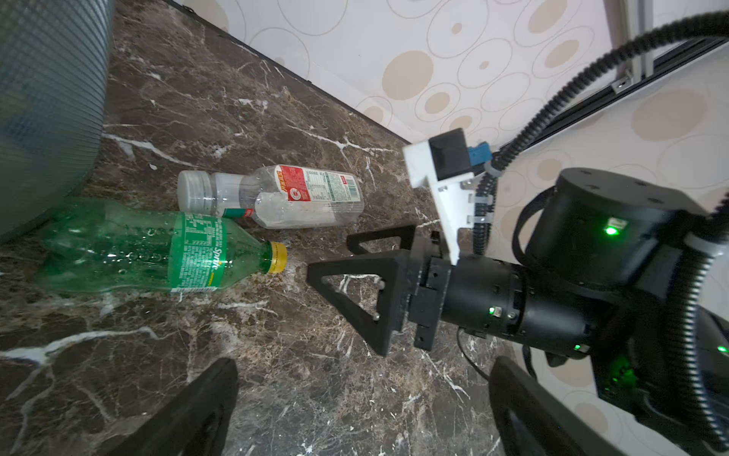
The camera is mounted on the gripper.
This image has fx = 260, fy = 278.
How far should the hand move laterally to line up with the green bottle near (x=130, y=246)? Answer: Around 15.6 centimeters left.
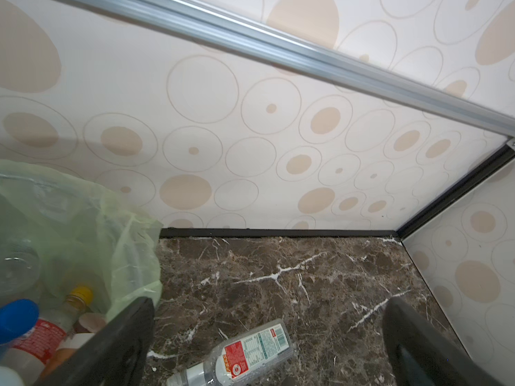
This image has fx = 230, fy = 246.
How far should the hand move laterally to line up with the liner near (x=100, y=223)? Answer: Around 15.2 centimeters left.
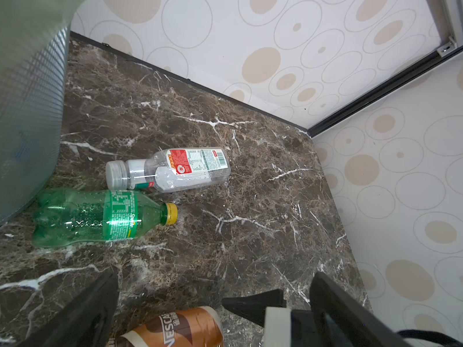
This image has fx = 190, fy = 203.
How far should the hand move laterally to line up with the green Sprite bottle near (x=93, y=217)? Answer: Around 13.3 centimeters left.
